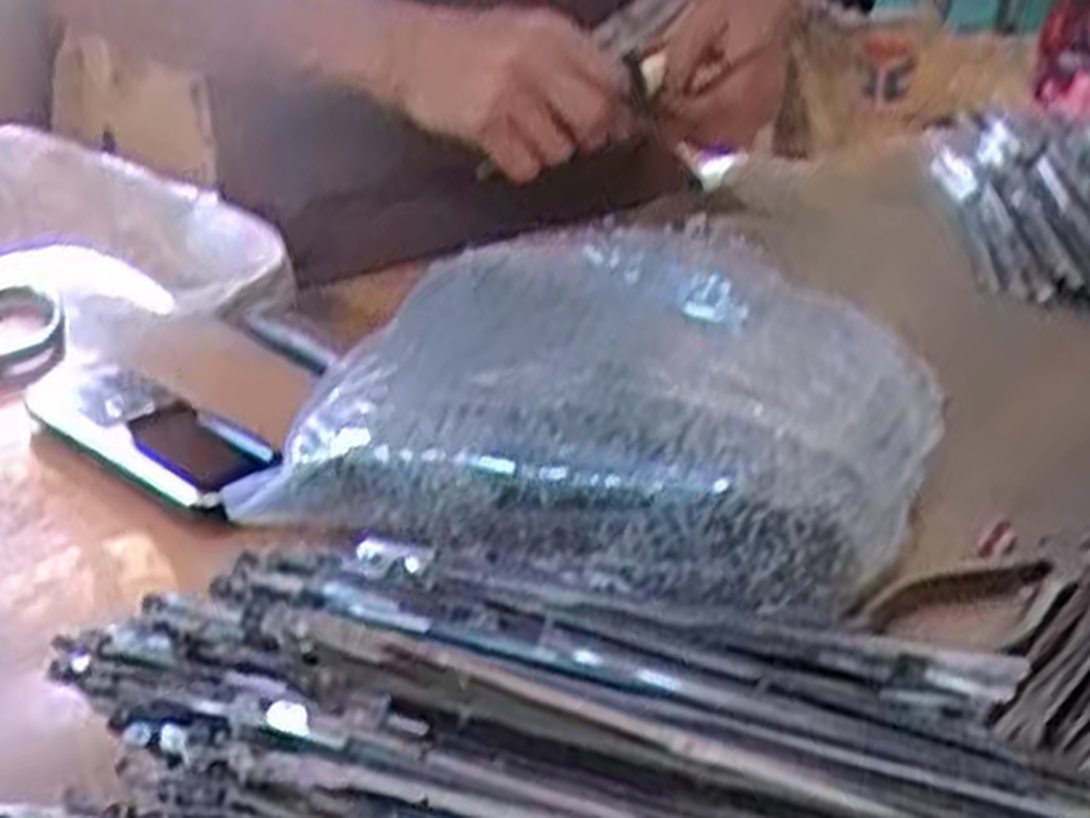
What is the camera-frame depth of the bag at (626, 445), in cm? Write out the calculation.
Opposite edges: (320, 378), (924, 481)
True size across the view ≈ 24.9 cm
Apparent size = √((924 - 320)² + (481 - 378)²) = 613 px
Focal length ≈ 1480 px
Depth = focal length · true size / apparent size = 1480 · 24.9 / 613 = 60.1 cm
